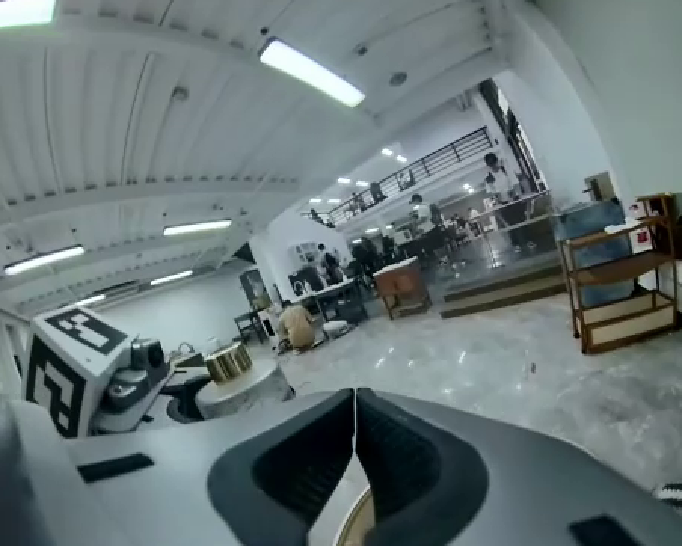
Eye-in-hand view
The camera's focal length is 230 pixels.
1. Which is the far one, the point seen at [234, 374] or point [393, 326]?
point [393, 326]
2. Measure the straight-line distance from point [436, 334] to the point seen at [234, 374]. Give it in feet. A rough figure will do.
8
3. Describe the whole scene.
A wide-angle view from a gripper shows a large, bright indoor workspace with a white ribbed ceiling and a shiny pale floor. Several people are working around tables in the background, with steps leading to a raised area and a railed balcony above. A brown shelved cart stands on the right, and a white box with black-and-white square markers sits on the left.
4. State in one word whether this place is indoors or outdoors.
Indoors
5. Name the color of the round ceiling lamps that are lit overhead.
They're long and rectangular, not round; they glow white.
